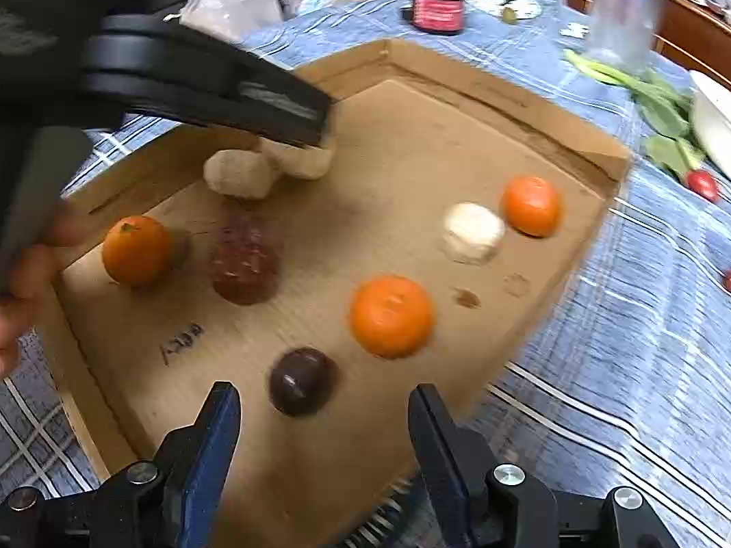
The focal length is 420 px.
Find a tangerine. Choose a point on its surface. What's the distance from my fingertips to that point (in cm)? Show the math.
Where the fingertips would meet: at (325, 398), depth ≈ 12.9 cm
Tangerine: at (390, 308), depth ≈ 15.7 cm
Ahead = object depth - fingertip depth = 15.7 - 12.9 = 2.8 cm
Right of the fingertips ≈ 2.5 cm
Down from the fingertips ≈ -2.7 cm
Distance = √(ahead² + right² + down²) = √(2.8² + 2.5² + (-2.7)²) = 4.6 cm
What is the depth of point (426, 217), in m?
0.217
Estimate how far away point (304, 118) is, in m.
0.122
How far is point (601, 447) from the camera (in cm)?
13.9
